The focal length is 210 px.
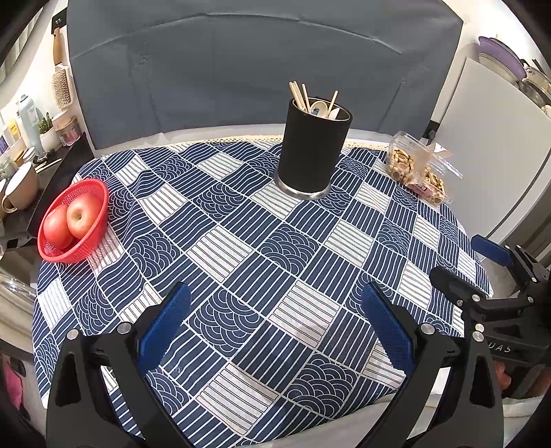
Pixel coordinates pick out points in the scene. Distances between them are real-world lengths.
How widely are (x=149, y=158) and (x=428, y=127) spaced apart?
3.214 ft

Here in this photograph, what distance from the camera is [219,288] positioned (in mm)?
271

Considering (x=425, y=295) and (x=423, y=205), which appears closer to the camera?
(x=425, y=295)

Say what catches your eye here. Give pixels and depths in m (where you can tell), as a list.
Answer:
- red mesh basket (78, 253)
- black cylindrical utensil holder (312, 152): 0.322 m
- blue patterned tablecloth (262, 262): 0.304 m

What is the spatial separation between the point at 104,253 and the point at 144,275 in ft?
0.317

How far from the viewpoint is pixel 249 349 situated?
22.6 cm

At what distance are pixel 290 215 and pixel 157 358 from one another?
31.7 cm

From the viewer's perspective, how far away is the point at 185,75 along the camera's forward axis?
381mm

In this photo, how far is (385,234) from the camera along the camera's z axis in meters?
0.366

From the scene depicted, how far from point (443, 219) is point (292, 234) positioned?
0.419 meters

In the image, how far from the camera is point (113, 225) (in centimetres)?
29.8

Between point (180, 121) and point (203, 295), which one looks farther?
point (180, 121)

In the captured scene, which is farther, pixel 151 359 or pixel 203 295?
pixel 203 295

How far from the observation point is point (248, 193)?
383 millimetres

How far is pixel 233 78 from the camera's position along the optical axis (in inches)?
16.60

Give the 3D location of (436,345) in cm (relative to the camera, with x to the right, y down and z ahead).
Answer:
(6.0, 4.5, 5.2)

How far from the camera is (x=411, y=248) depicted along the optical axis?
1.164ft

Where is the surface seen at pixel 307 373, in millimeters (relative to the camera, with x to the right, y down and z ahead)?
(40, 183, 213)
